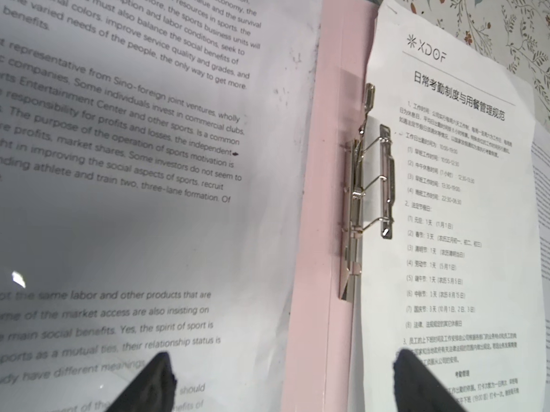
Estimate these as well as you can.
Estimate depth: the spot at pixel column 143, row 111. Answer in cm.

~14.4 cm

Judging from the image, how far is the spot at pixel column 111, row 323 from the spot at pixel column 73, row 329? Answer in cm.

~1.3 cm

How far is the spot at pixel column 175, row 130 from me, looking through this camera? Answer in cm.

~15.0 cm

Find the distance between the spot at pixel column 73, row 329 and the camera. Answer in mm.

~128 mm

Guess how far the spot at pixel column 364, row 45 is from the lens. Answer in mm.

~217 mm

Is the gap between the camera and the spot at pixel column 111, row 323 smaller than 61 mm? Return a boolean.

False

